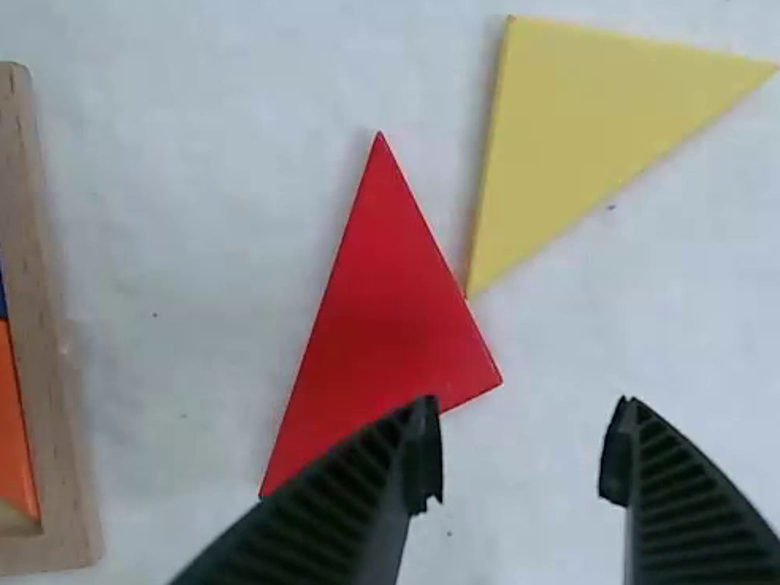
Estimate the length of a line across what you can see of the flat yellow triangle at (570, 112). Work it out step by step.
Physical span ≈ 4.8 cm
Endpoints: (504, 24), (625, 185)
Span in the image = √((625 − 504)² + (185 − 24)²) = 201 px
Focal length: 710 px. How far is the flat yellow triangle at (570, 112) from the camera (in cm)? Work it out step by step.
Distance = focal length × physical span ÷ span in the image = 710 × 4.8 ÷ 201 = 17.0 cm
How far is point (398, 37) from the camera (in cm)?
17.5
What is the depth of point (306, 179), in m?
0.18
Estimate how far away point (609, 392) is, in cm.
18.8
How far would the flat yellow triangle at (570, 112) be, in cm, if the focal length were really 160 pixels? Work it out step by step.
Distance = focal length × physical span ÷ span in the image = 160 × 4.8 ÷ 201 = 3.8 cm
